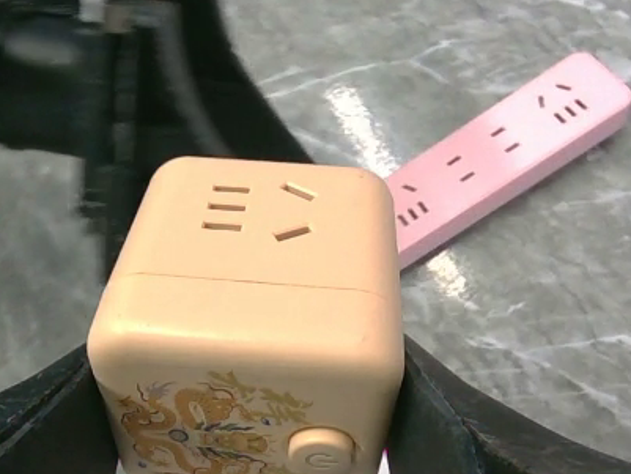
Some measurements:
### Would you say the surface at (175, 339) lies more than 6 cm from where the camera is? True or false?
True

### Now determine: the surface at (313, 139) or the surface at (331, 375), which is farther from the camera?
surface at (313, 139)

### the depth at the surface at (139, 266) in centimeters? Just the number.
11.2

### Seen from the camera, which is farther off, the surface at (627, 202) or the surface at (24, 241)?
surface at (24, 241)

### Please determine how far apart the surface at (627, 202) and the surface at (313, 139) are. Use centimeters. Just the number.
18.4

